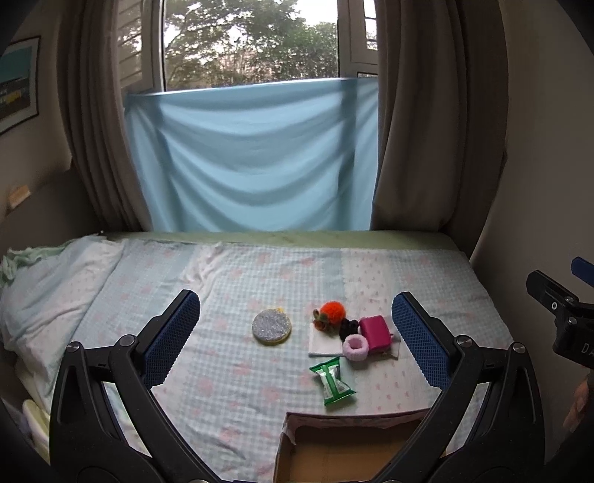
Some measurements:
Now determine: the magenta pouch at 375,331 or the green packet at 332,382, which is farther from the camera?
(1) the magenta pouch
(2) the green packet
(1) the magenta pouch

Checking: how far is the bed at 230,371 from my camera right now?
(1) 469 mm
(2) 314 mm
(1) 469 mm

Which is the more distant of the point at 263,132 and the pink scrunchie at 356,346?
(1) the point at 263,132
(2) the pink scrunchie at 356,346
(1) the point at 263,132

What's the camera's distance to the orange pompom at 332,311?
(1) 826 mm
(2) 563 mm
(2) 563 mm

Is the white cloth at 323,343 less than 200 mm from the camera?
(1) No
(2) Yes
(1) No

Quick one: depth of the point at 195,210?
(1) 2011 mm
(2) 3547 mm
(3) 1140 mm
(3) 1140 mm

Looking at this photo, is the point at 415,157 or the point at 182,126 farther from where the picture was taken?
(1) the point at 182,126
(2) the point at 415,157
(1) the point at 182,126

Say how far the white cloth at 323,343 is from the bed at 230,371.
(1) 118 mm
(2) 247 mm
(2) 247 mm

